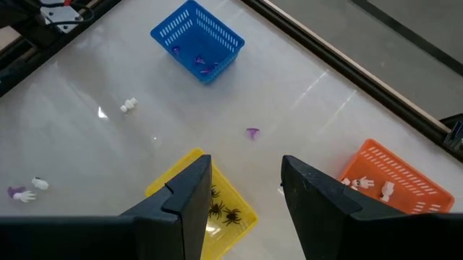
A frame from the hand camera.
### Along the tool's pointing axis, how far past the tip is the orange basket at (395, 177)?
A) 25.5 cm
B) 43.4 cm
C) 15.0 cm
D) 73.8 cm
A

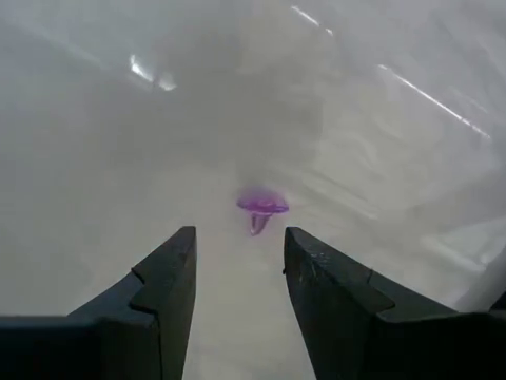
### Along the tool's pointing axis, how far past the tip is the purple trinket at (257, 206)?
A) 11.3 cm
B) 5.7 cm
B

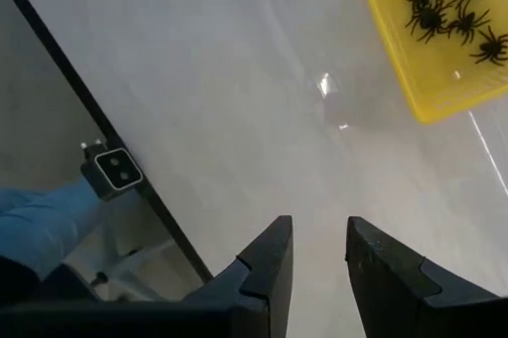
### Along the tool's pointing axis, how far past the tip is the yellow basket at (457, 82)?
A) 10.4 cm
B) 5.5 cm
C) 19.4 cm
C

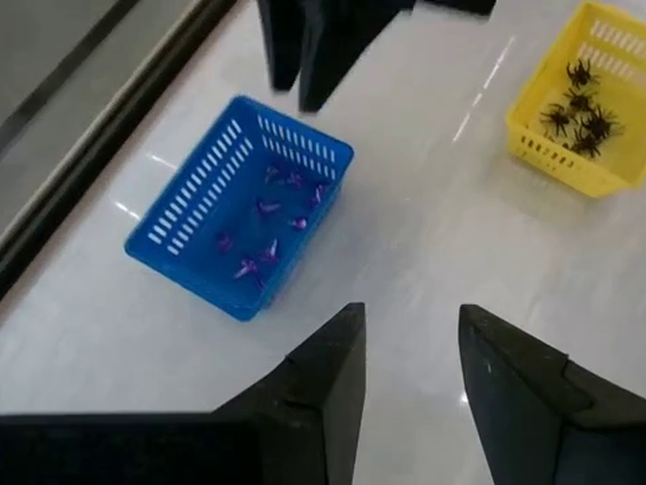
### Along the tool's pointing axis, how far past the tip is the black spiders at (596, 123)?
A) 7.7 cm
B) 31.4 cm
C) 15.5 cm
B

